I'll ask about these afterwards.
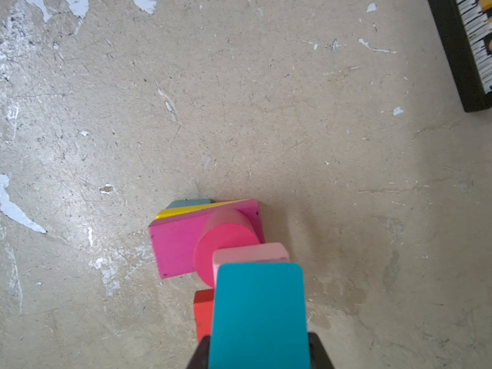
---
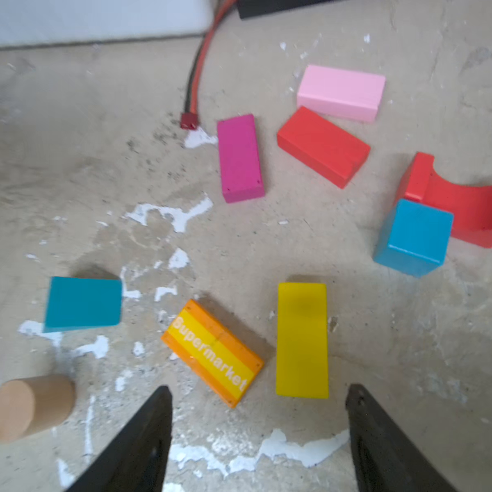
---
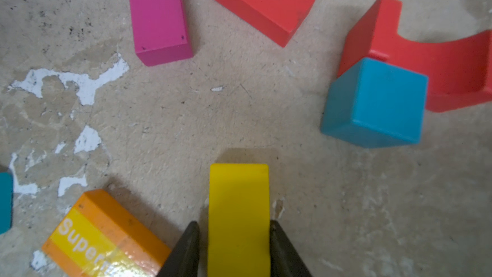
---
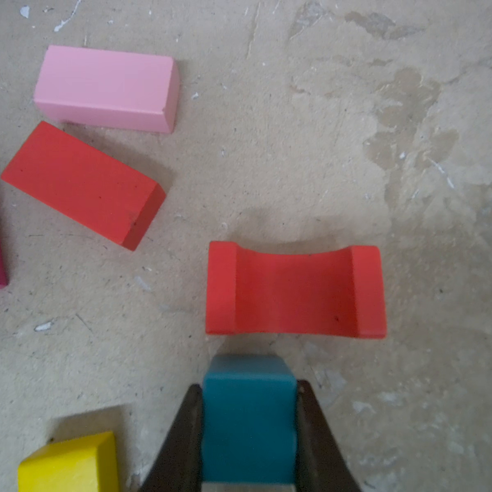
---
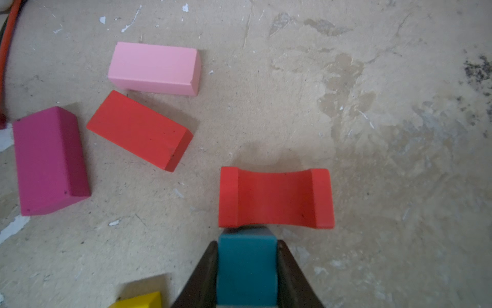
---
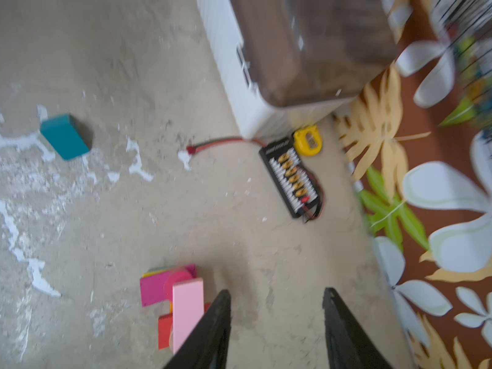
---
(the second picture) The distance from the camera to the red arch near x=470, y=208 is 16.6 cm.
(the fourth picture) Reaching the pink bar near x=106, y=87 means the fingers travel 5.9 cm to the left, 9.1 cm up and 8.1 cm forward.
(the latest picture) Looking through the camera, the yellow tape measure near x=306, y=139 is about 42.2 cm away.
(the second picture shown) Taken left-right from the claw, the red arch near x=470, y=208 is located 13.0 cm to the right.
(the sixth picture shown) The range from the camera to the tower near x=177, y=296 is 20.7 cm.
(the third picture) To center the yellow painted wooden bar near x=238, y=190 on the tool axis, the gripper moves 0.4 cm to the right and 2.2 cm up.
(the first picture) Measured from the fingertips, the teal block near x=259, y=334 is 2.0 cm away.
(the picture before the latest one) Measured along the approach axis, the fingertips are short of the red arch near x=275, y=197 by 1.7 cm.
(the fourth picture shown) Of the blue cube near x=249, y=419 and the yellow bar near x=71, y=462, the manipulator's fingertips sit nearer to the blue cube.
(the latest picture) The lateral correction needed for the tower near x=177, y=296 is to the left.
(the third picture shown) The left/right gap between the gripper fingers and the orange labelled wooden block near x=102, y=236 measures 5.7 cm to the left.
